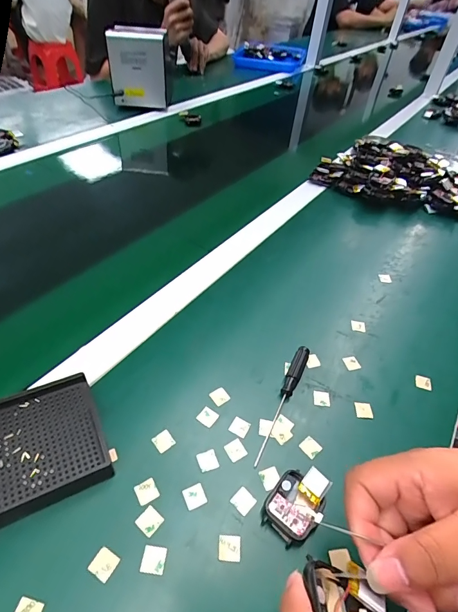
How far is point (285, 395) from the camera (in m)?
0.332
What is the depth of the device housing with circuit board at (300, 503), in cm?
27.6
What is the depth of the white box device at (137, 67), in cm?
85.2
